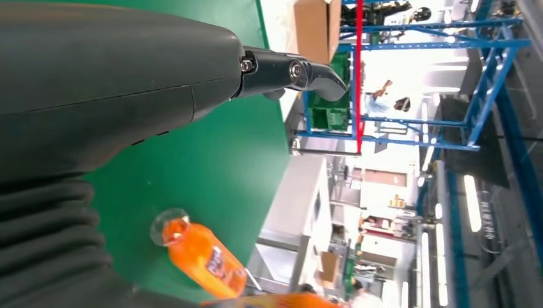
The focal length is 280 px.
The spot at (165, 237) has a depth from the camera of 39.7 cm.
